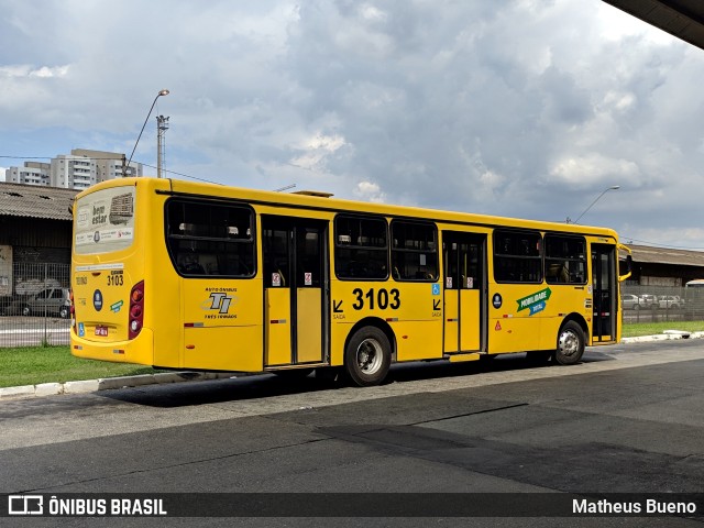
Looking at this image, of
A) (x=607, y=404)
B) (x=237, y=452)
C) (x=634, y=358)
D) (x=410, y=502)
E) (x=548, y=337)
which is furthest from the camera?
(x=634, y=358)

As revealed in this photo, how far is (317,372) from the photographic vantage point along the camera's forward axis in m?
13.0

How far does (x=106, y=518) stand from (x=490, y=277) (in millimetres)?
10456

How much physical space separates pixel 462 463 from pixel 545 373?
342 inches

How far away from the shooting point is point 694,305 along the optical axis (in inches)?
1602

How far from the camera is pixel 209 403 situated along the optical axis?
1107 centimetres

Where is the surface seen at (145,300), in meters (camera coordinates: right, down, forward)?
(-2.81, 0.50, 10.00)

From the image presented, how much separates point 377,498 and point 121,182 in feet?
21.8

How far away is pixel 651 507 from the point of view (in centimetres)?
582

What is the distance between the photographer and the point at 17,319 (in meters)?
18.7

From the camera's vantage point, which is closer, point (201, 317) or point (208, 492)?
point (208, 492)

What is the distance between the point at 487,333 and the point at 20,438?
9.02m

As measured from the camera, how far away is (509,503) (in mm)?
5816

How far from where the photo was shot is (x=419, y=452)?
24.8ft

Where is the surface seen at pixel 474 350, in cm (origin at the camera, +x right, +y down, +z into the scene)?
(242, 170, 1448)

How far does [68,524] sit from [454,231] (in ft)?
33.0

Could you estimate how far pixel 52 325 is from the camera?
61.4 ft

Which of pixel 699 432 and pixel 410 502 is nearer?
pixel 410 502

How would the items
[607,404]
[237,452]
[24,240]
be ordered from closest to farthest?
[237,452]
[607,404]
[24,240]

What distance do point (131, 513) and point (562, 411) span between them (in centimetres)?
652

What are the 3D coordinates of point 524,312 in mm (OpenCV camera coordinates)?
(3609, 1026, 15398)

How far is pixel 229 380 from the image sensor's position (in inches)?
554

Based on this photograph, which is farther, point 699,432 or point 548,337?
point 548,337
